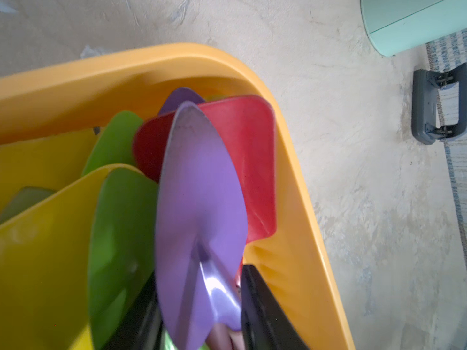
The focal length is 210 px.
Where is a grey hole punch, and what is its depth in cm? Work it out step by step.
Pixel: (428, 80)
Opposite edges: (441, 72), (441, 140)
Size in pixels = 140 - 72 = 68 px
True size ≈ 10.3 cm
Depth = focal length × true size / size in pixels = 210 × 10.3 / 68 = 31.8 cm
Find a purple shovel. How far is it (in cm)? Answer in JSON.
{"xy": [194, 308], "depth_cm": 7.4}
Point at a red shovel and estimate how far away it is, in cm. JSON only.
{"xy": [241, 116], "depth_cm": 9.5}
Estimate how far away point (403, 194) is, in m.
0.31
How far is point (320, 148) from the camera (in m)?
0.23
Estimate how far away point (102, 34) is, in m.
0.13
